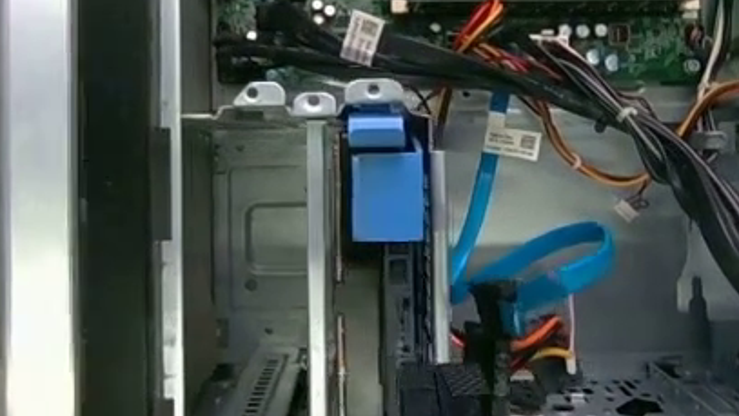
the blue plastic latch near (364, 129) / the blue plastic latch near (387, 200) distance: 2.3 centimetres.
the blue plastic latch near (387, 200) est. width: 2.1 centimetres.
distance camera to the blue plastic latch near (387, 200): 21.5 centimetres.
